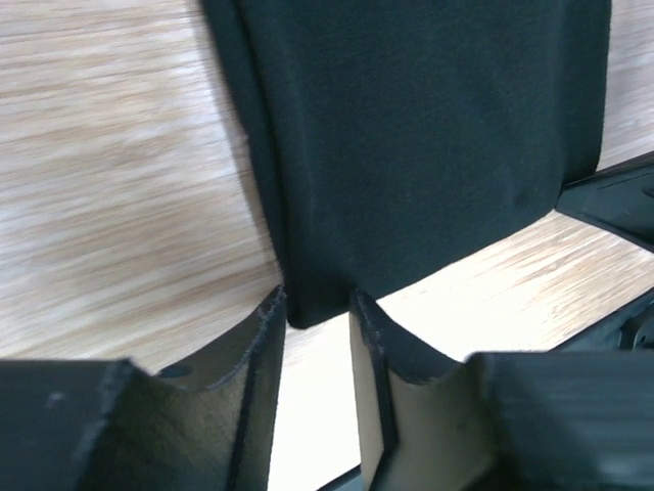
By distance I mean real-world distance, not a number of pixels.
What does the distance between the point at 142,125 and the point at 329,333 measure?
4.12 inches

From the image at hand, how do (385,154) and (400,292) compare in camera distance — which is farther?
(400,292)

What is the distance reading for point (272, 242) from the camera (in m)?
0.142

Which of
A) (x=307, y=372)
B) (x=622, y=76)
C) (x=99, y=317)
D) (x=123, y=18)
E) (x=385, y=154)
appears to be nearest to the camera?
(x=123, y=18)

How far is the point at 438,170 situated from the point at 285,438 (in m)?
0.132

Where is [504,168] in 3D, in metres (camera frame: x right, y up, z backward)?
(0.078, 0.035, -0.177)

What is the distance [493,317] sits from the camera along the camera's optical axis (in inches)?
8.60

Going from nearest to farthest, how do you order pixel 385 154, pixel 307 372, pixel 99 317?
pixel 99 317, pixel 385 154, pixel 307 372

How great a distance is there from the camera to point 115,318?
127mm

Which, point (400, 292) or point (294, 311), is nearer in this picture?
point (294, 311)

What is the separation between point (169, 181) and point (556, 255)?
20.9 cm

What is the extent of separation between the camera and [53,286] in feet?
0.379

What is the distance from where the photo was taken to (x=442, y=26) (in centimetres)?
14.3

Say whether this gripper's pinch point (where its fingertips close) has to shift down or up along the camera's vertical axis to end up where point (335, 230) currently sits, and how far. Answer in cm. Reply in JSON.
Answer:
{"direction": "up", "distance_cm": 2.4}

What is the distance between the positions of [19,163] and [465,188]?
15.4 centimetres

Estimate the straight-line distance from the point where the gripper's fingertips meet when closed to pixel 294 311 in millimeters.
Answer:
12

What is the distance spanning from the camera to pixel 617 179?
177 mm

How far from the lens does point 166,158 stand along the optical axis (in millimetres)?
119

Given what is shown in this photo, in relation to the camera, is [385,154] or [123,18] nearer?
[123,18]

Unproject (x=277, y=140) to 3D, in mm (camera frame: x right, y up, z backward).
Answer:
(-16, 34, -128)

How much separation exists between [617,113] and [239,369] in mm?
238

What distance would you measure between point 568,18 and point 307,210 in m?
0.146

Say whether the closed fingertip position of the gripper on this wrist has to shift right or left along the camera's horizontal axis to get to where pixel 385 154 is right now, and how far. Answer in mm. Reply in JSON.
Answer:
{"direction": "right", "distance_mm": 25}

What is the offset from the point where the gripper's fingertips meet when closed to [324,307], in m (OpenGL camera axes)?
(0.002, -0.005, -0.008)

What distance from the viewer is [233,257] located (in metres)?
0.138

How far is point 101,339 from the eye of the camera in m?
0.127

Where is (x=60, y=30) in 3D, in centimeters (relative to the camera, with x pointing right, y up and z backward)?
(-6.6, 5.4, -9.9)
